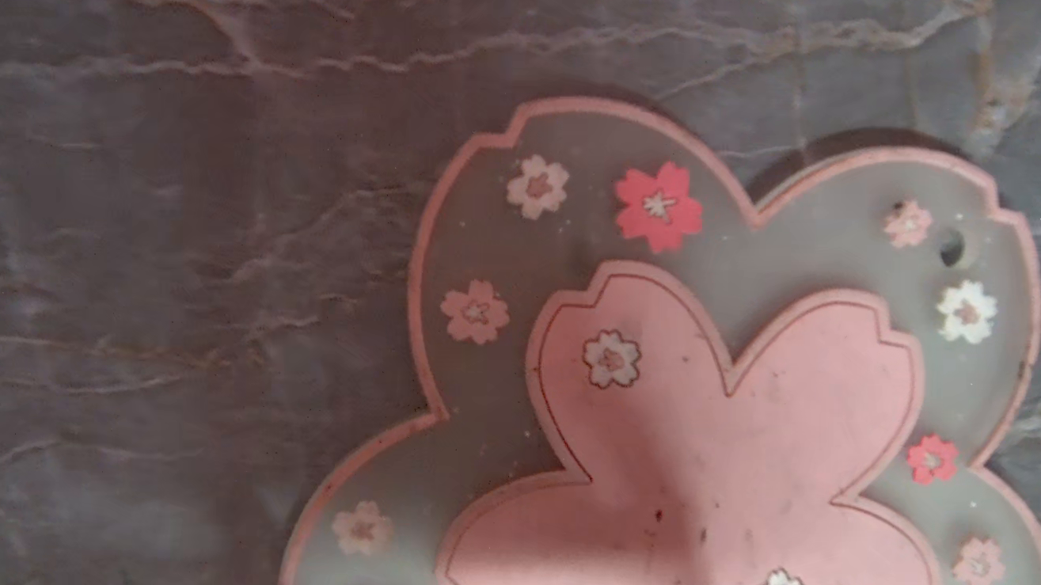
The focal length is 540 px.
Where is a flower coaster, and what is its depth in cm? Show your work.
Pixel: (726, 384)
Endpoints: (392, 429), (1039, 529)
Size in the image = √((1039 − 392)² + (529 − 429)²) = 655 px
Real size ≈ 13.5 cm
Distance from the camera = focal length × real size ÷ size in the image = 540 × 13.5 ÷ 655 = 11.1 cm
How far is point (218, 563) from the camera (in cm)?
9.8
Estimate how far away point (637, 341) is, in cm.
9.9
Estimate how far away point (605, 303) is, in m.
0.098
